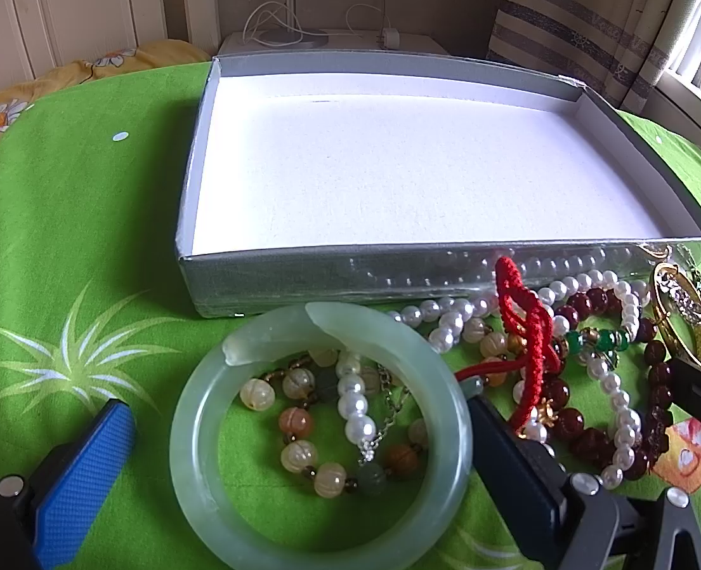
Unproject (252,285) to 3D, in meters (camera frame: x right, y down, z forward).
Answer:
(-0.030, 0.000, 0.116)

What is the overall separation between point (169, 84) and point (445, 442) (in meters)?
0.290

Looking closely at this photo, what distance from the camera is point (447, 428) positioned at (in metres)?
0.089

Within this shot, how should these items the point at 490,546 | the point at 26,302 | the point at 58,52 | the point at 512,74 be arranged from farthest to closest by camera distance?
1. the point at 58,52
2. the point at 512,74
3. the point at 26,302
4. the point at 490,546

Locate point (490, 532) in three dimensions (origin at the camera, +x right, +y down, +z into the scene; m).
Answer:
(0.044, 0.072, 0.094)

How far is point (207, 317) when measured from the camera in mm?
126

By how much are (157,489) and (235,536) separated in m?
0.032

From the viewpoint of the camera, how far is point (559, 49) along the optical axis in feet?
1.870

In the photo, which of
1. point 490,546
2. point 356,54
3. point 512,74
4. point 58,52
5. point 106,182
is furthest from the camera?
point 58,52

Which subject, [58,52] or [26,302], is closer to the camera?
[26,302]

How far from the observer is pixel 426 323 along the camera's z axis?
13.4cm

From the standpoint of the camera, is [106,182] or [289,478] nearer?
[289,478]

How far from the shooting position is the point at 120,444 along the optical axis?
90mm

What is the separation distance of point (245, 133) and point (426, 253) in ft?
0.434

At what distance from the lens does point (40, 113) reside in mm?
220

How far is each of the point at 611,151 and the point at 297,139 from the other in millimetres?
239

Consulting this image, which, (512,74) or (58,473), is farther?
(512,74)

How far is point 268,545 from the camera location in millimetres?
78

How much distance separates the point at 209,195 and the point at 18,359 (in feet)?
0.354

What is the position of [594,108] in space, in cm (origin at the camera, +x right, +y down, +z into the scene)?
(20.1, -14.0, 24.8)

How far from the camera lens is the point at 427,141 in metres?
0.208

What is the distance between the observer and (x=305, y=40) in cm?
70.3

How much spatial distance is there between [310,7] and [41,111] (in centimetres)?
75.3
